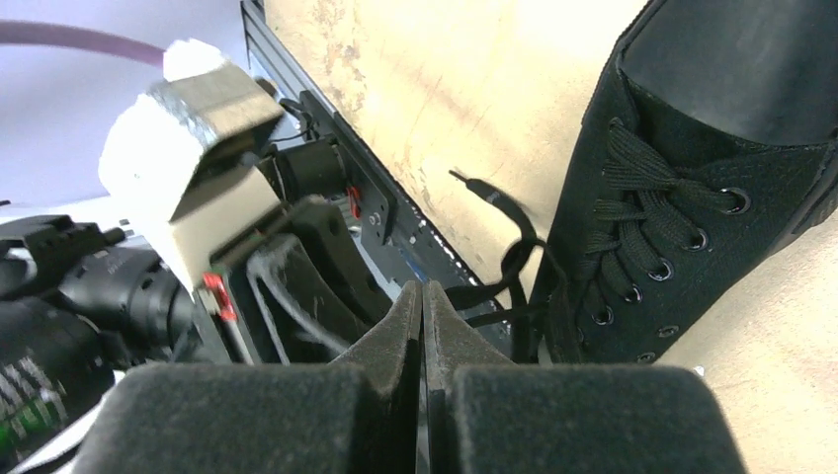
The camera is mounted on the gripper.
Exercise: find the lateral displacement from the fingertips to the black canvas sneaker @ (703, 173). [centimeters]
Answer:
Right 8.7 centimeters.
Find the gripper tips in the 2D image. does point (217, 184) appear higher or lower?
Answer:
Higher.
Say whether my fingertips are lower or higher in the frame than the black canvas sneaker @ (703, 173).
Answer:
Lower.
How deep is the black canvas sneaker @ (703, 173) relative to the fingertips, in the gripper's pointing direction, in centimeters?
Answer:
1.8 centimeters.
